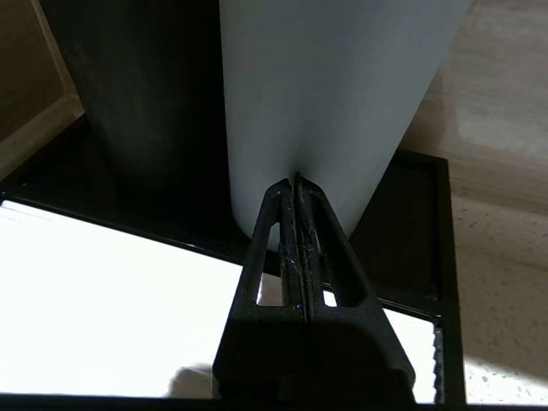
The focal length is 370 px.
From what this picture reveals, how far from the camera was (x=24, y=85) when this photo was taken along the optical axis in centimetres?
24.0

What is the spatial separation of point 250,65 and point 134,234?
0.09 m

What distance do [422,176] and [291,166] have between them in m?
0.11

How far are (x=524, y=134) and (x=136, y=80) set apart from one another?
0.20 metres

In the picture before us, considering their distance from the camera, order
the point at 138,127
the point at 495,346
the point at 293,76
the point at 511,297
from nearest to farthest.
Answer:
the point at 293,76 < the point at 138,127 < the point at 495,346 < the point at 511,297

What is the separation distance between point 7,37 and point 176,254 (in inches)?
7.37

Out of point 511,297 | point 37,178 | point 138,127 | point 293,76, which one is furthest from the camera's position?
point 511,297

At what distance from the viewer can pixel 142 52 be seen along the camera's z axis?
0.12 metres

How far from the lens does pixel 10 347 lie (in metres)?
0.12

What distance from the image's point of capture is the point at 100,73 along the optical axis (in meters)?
0.13

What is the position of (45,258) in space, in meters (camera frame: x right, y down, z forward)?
(-0.093, 0.022, 0.146)

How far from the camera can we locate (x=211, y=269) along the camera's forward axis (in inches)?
5.83

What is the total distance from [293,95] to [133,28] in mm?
56

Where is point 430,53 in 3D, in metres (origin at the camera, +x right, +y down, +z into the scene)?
(0.043, -0.042, 0.104)

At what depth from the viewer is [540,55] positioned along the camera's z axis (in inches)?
7.00

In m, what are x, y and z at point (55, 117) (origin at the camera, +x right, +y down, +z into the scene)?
(-0.158, -0.063, 0.261)

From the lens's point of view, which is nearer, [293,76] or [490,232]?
[293,76]

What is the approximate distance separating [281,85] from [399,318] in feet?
0.32

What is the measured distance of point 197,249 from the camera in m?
0.15

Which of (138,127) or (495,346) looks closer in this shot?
(138,127)

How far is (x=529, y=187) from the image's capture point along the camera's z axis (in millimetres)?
220

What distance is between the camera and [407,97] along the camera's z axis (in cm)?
11.4

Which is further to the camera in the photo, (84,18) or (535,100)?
(535,100)
